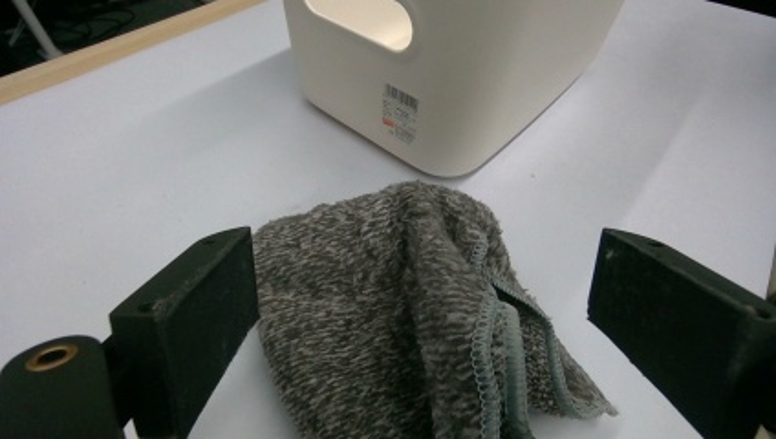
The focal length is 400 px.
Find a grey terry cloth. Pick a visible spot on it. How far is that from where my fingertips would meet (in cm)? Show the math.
Where the fingertips would meet: pixel (422, 246), depth ~ 11.4 cm
Grey terry cloth: pixel (456, 333), depth ~ 11.4 cm
Forward = object depth - fingertip depth = 11.4 - 11.4 = 0.0 cm
Right of the fingertips ~ 1.0 cm
Down from the fingertips ~ 2.5 cm
Total distance = sqrt(forward**2 + right**2 + down**2) = sqrt(0.0**2 + 1.0**2 + 2.5**2) = 2.7 cm
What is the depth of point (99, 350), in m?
0.060
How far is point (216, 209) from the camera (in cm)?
25.5
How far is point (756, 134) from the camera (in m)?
0.325
